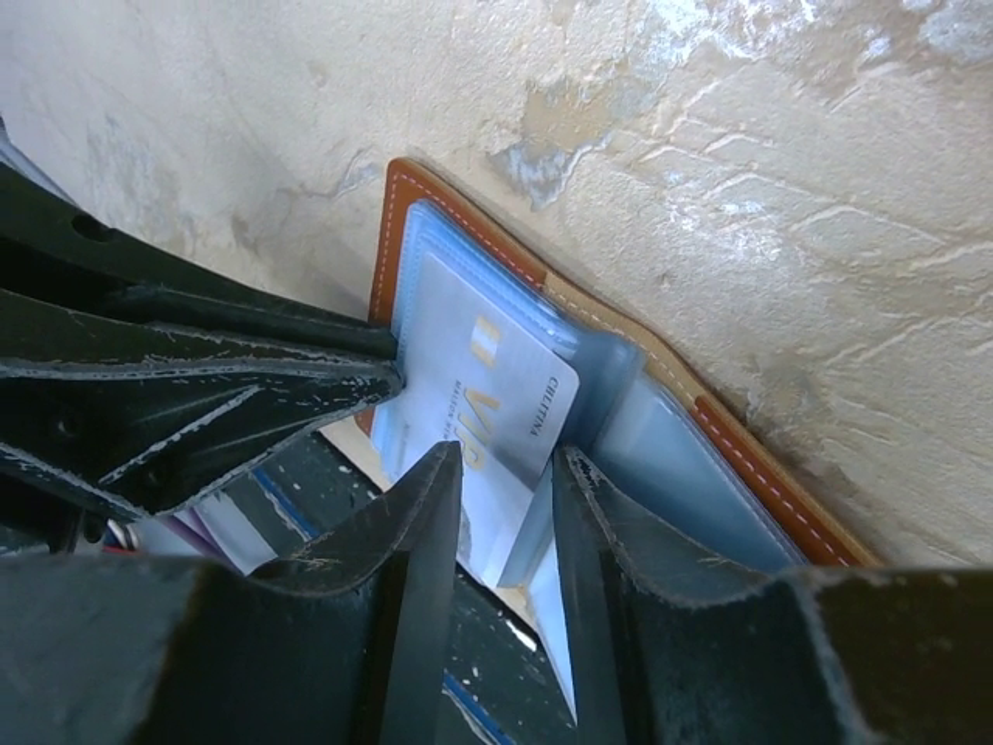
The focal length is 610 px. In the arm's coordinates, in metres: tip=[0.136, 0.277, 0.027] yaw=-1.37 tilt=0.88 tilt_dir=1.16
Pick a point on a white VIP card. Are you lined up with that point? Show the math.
White VIP card: pixel (487, 387)
Going straight down, the gripper lands at: (512, 450)
Error right in the picture ≈ -0.008 m
Error up in the picture ≈ 0.014 m
Picture right, in the arm's axes = (cos(yaw), sin(yaw)) = (cos(-1.37), sin(-1.37)) = (0.199, -0.980)
Picture up, in the arm's axes = (-sin(yaw), cos(yaw)) = (0.980, 0.199)
Move = error right * picture right + error up * picture up = -0.008 * (0.199, -0.980) + 0.014 * (0.980, 0.199) = (0.012, 0.011) m
Goal = tip + move = (0.136, 0.277) + (0.012, 0.011) = (0.148, 0.288) m
Length of the move = sqrt(0.012^2 + 0.011^2) = 0.016 m
Lined up (within 0.02 m)? 0.016 < 0.02, so yes
